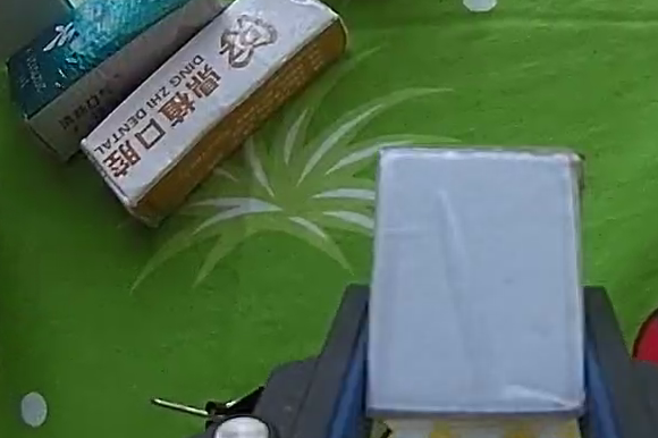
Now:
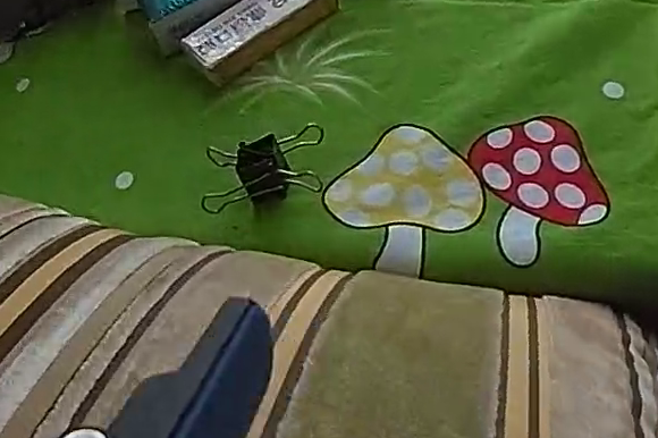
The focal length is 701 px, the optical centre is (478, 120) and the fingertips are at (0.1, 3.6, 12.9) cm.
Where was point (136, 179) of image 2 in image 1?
[52, 409]
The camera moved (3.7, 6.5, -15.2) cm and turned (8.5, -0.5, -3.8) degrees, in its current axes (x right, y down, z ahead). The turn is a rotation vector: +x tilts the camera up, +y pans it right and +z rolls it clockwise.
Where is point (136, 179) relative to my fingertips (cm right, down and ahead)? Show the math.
In image 1: (52, 409)
Lens distortion: too large to triangulate
Estimated depth ≈ 29.1 cm
Right of the camera ≈ -15.6 cm
Down from the camera ≈ 2.7 cm
Offset = (right, down, depth) − fingertips = (-15.6, 2.7, 29.1) − (0.1, 3.6, 12.9) = (-15.7, -0.9, 16.2) cm
If I closed now, would that point be between the fingertips? no
